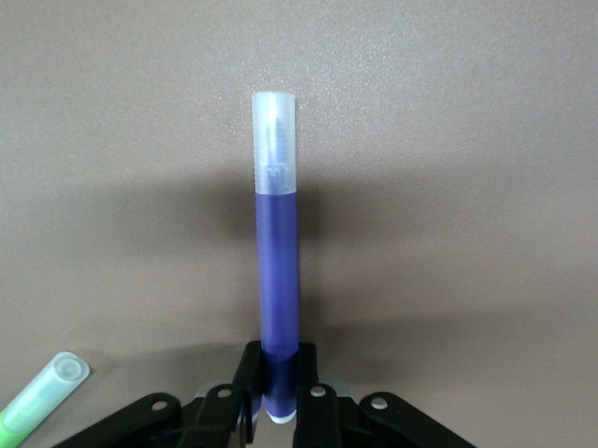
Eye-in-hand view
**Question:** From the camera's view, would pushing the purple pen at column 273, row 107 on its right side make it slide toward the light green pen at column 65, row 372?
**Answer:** Yes

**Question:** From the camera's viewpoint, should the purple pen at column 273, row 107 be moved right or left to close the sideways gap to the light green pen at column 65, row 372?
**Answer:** Left

